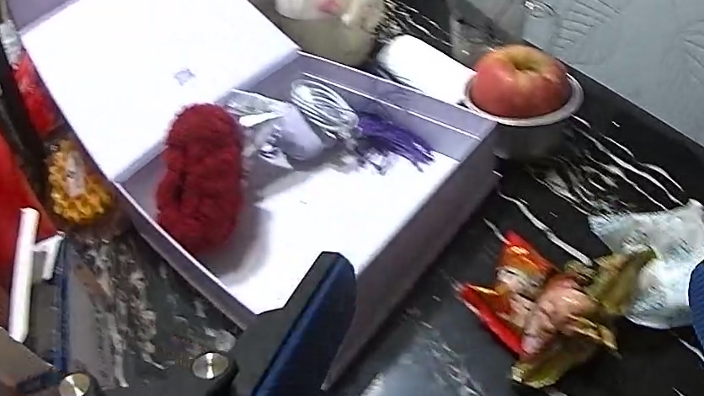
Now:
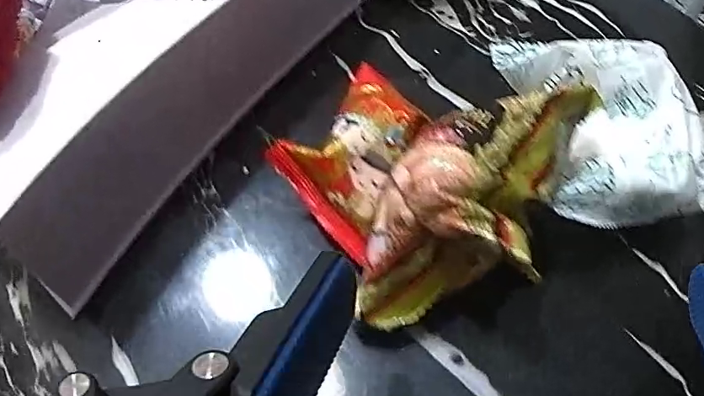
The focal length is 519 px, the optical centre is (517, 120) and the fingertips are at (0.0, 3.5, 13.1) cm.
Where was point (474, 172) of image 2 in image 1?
[586, 303]
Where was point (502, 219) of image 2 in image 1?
[600, 326]
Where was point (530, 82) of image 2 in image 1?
[615, 242]
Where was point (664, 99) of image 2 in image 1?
[698, 249]
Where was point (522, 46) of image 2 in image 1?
[610, 216]
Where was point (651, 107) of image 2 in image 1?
[690, 254]
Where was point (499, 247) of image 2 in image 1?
[598, 341]
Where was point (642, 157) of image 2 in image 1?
[683, 286]
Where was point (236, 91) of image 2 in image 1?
[424, 249]
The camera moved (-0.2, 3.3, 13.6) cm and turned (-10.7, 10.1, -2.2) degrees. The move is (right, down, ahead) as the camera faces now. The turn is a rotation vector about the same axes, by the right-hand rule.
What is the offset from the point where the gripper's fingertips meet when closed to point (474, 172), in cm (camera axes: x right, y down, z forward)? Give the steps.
In image 1: (586, 303)
Lens distortion: too large to triangulate
Depth by eye: about 14.6 cm
Right of the camera = (x - centre x) * depth / focal length = (474 - 517) * 14.6 / 519 = -1.2 cm
Down from the camera = (y - centre y) * depth / focal length = (172 - 120) * 14.6 / 519 = 1.5 cm
From the fingertips = (right, down, depth) - fingertips = (-1.2, 1.5, 14.6) - (0.0, 3.5, 13.1) = (-1.2, -2.0, 1.5) cm
If I closed now, would that point be between the fingertips? no
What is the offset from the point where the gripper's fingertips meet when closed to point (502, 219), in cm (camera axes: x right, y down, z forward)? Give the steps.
In image 1: (600, 326)
Lens distortion: too large to triangulate
Depth by eye: about 14.2 cm
Right of the camera = (x - centre x) * depth / focal length = (502 - 517) * 14.2 / 519 = -0.4 cm
Down from the camera = (y - centre y) * depth / focal length = (219 - 120) * 14.2 / 519 = 2.7 cm
From the fingertips = (right, down, depth) - fingertips = (-0.4, 2.7, 14.2) - (0.0, 3.5, 13.1) = (-0.4, -0.8, 1.1) cm
If I closed now, would that point be between the fingertips? maybe
